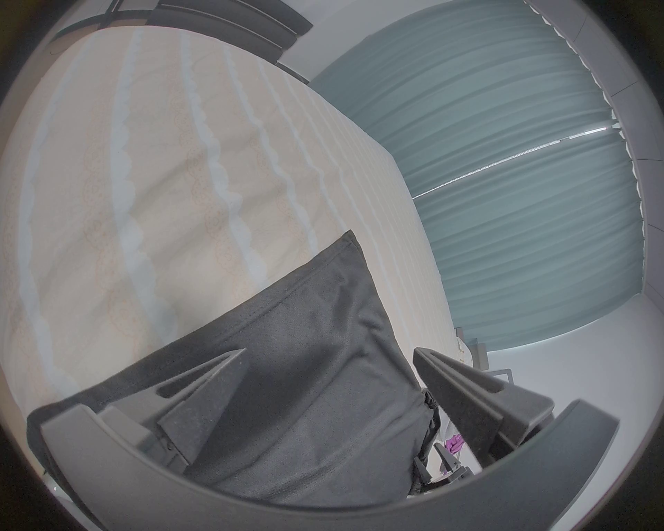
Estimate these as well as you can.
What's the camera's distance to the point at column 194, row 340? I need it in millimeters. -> 86 millimeters
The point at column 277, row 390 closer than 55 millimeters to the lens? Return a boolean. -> False
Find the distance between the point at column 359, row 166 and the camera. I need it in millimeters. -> 413 millimeters
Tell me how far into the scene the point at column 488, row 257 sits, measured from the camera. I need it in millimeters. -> 1168 millimeters
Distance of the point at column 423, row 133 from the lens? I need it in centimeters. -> 112.9 centimeters
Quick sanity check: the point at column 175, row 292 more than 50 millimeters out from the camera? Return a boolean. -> True
